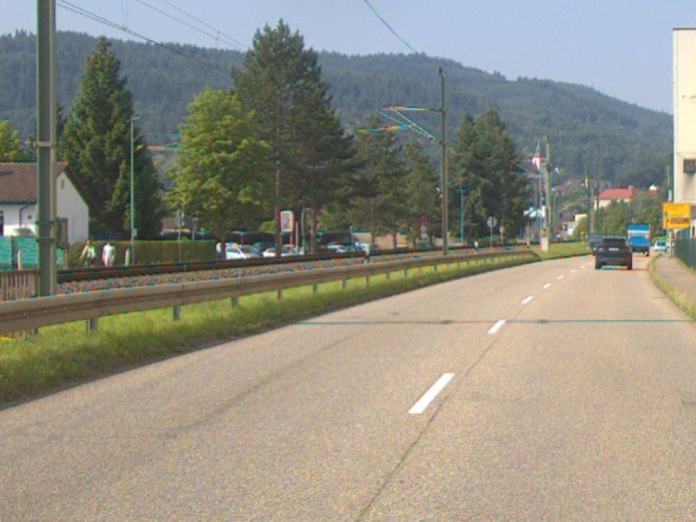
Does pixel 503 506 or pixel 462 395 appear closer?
pixel 503 506

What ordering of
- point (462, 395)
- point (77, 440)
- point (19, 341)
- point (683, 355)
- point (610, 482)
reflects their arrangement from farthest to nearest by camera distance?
1. point (683, 355)
2. point (19, 341)
3. point (462, 395)
4. point (77, 440)
5. point (610, 482)

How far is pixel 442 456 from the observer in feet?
37.9

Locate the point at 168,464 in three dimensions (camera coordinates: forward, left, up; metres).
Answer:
(11.21, 1.19, -1.31)

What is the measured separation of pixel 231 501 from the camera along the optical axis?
31.5 ft

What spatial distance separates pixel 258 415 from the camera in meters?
14.3

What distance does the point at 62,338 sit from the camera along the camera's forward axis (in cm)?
2010

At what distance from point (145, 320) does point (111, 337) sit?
334 cm

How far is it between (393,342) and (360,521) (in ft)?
48.7

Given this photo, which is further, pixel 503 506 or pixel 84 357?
pixel 84 357

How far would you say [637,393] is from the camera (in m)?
16.1

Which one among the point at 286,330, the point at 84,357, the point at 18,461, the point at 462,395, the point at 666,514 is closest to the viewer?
the point at 666,514

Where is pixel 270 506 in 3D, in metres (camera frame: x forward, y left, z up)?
(9.38, 0.43, -1.33)

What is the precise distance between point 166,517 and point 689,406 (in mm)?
7019

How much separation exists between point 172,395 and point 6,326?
210 cm

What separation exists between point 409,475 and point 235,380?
22.9ft

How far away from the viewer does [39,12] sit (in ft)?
89.9

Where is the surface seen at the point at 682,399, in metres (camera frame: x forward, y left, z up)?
(15.49, -3.24, -1.30)

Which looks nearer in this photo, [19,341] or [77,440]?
[77,440]

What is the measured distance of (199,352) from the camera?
2148cm

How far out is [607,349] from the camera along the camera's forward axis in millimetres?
22369

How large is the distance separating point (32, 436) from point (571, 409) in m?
4.75

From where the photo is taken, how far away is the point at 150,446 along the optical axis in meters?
12.0
